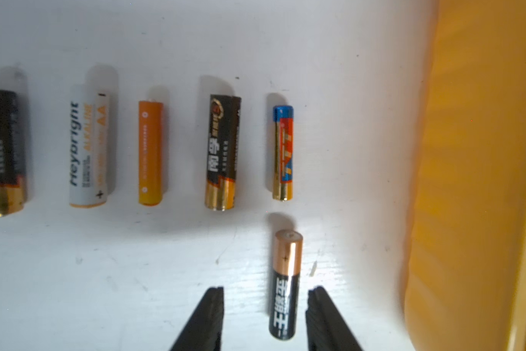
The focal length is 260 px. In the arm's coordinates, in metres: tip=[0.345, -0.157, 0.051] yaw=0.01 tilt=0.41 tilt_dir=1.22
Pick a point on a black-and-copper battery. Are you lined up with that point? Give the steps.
Black-and-copper battery: at (285, 283)
Going straight down, the gripper lands at: (257, 250)
Offset right in the picture ≈ 0.012 m
Offset up in the picture ≈ -0.011 m
Picture right, in the arm's axes = (cos(yaw), sin(yaw)) = (cos(0.01), sin(0.01)) = (1.000, 0.010)
Picture up, in the arm's axes = (-sin(yaw), cos(yaw)) = (-0.010, 1.000)
Move = offset right × picture right + offset up × picture up = 0.012 × (1.000, 0.010) + (-0.011) × (-0.010, 1.000) = (0.012, -0.011) m
Goal = tip + move = (0.345, -0.157) + (0.012, -0.011) = (0.357, -0.168) m
Distance to move = √(0.012² + (-0.011)²) = 0.016 m
Lined up (within 0.02 m)? 0.016 < 0.02, so yes
